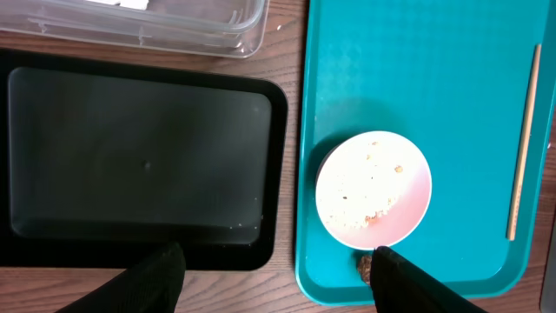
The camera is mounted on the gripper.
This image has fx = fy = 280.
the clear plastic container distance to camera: 22 centimeters.
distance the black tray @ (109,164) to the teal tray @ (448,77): 38 centimeters.
